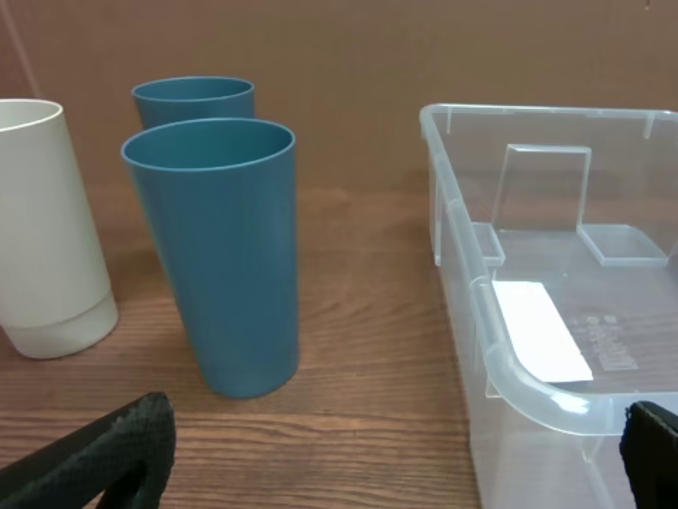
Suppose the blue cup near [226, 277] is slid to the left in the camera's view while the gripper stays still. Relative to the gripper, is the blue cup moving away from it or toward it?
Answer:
away from it
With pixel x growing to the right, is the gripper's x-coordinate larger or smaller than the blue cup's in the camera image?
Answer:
larger
